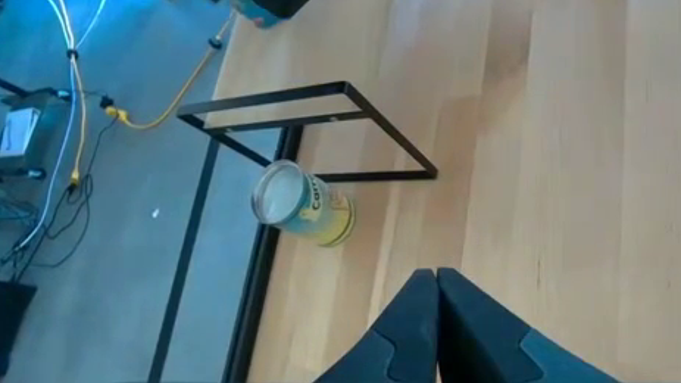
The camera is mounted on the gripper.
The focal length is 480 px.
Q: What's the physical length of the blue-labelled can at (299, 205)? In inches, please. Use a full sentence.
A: End to end, the blue-labelled can at (299, 205) spans about 4.4 inches.
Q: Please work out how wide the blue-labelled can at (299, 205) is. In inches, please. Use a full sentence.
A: A gripper closing on the blue-labelled can at (299, 205) needs an opening of about 2.3 inches.
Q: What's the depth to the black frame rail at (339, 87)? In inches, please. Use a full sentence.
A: The black frame rail at (339, 87) is at a depth of 14.5 inches.
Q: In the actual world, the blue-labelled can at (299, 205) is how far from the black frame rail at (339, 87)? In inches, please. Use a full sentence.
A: The direct distance between the blue-labelled can at (299, 205) and the black frame rail at (339, 87) works out to 5.6 inches.
